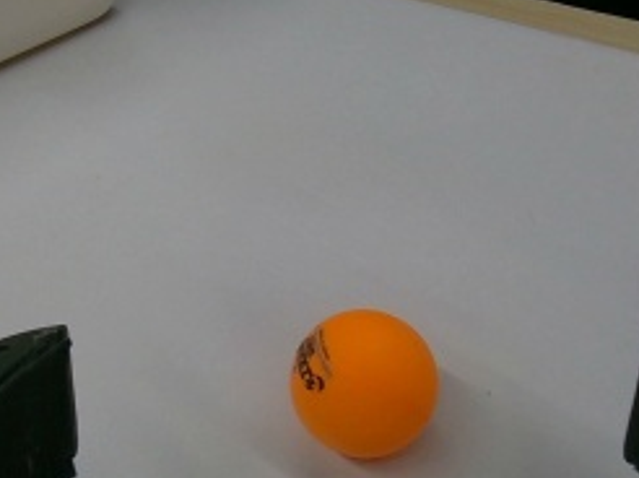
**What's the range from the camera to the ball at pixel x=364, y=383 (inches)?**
5.4 inches or so.

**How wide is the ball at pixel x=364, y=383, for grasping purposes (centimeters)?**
Maybe 3.8 centimeters.

